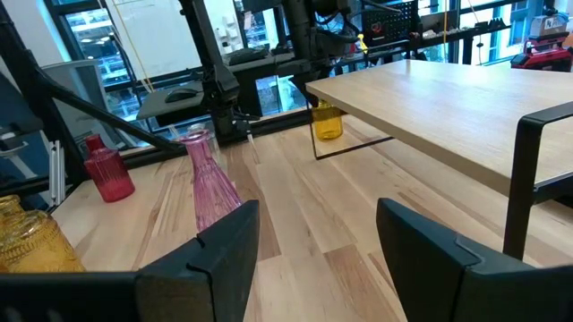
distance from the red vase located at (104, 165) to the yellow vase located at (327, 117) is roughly 44.1 cm
